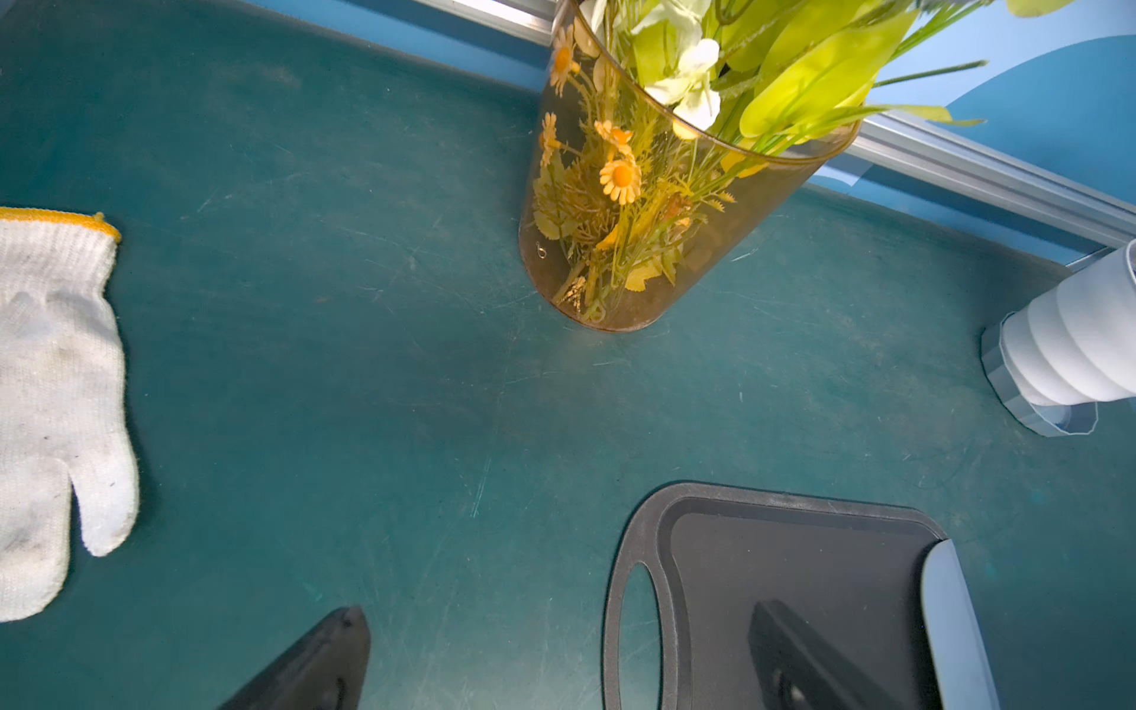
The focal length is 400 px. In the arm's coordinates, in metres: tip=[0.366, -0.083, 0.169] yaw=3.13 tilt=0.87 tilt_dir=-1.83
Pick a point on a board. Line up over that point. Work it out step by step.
Board: pixel (800, 552)
Going straight down, the gripper lands at: (490, 564)
Error right in the picture ≈ 0.228 m
Error up in the picture ≈ 0.004 m
Picture right, in the arm's axes = (cos(yaw), sin(yaw)) = (cos(3.13), sin(3.13)) = (-1.000, 0.012)
Picture up, in the arm's axes = (-sin(yaw), cos(yaw)) = (-0.012, -1.000)
Move = error right * picture right + error up * picture up = 0.228 * (-1.000, 0.012) + 0.004 * (-0.012, -1.000) = (-0.228, -0.001) m
Goal = tip + move = (0.366, -0.083) + (-0.228, -0.001) = (0.138, -0.084) m
Length of the move = sqrt((-0.228)^2 + (-0.001)^2) = 0.228 m
Lined up before moving (within 0.02 m)? 0.228 >= 0.02, so no
